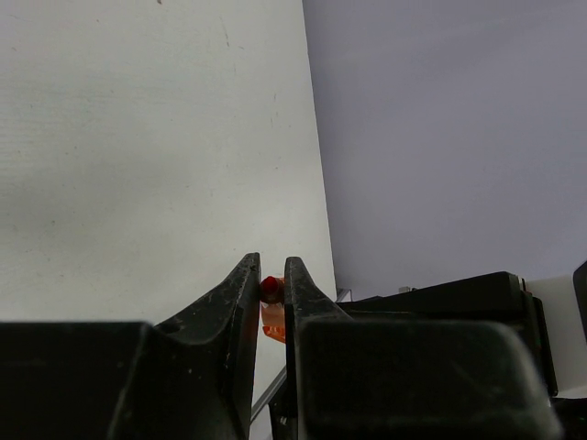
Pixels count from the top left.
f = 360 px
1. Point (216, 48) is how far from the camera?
Around 16.8 in
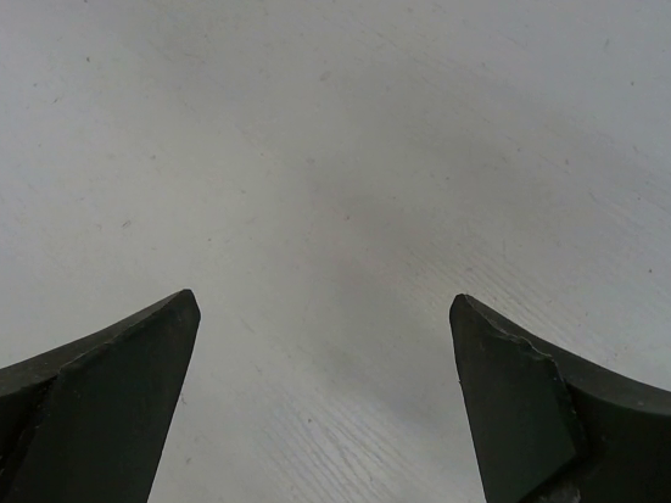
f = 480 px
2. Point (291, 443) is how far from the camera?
Around 9.8 in
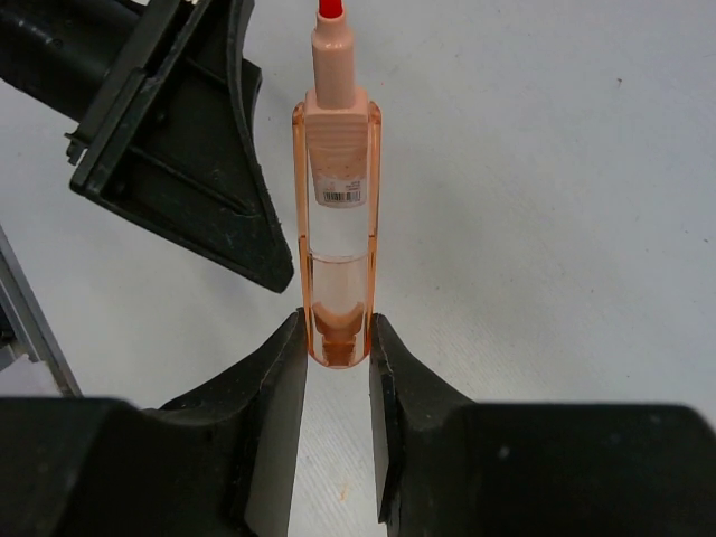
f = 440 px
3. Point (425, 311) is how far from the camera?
Around 13.8 in
